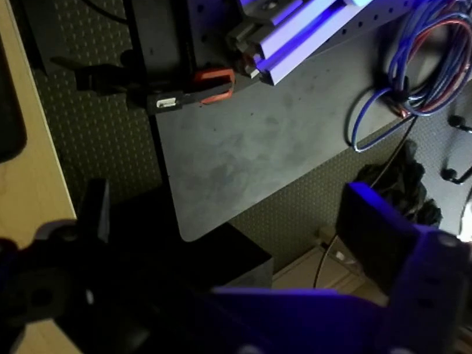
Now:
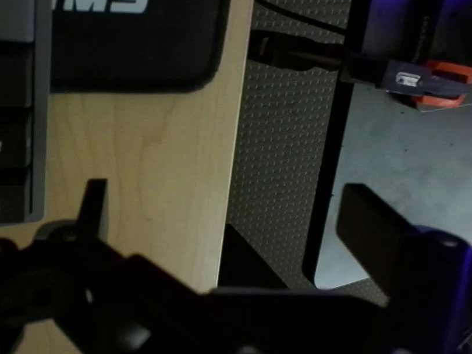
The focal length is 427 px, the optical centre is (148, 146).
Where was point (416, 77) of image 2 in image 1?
[172, 99]
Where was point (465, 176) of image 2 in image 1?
[274, 131]
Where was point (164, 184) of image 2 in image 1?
[20, 217]
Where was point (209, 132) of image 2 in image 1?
[39, 176]
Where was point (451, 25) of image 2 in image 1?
[206, 44]
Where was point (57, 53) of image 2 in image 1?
out of view
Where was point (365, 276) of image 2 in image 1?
[221, 222]
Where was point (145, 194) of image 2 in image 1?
[9, 228]
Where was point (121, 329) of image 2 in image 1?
on the gripper
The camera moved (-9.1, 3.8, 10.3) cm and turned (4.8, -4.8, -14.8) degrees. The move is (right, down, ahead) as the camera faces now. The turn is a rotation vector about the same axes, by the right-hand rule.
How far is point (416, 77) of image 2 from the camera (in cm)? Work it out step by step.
In image 1: (172, 99)
Lens distortion: small
Corrected for the turn = (172, 99) rotated by (-4.8, 4.8, 14.8) degrees = (214, 147)
Shift in x = 214 − 416 = -202 px
Pixels from centre = 214 − 148 = 66 px
Depth = (focal length × move right − pixels from centre × move ahead) / shift = (427 × (-9.1) − 66 × 10.3) / (-202) = (-3885.7 − 679.8) / (-202) = -4565.5 / (-202) = 22.6 cm
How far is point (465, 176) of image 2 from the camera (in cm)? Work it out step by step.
In image 1: (274, 131)
Lens distortion: small
Corrected for the turn = (274, 131) rotated by (-4.8, 4.8, 14.8) degrees = (309, 205)
Shift in x = 309 − 465 = -156 px
Pixels from centre = 309 − 148 = 161 px
Depth = (focal length × move right − pixels from centre × move ahead) / shift = (427 × (-9.1) − 161 × 10.3) / (-156) = (-3885.7 − 1658.3) / (-156) = -5544 / (-156) = 35.5 cm
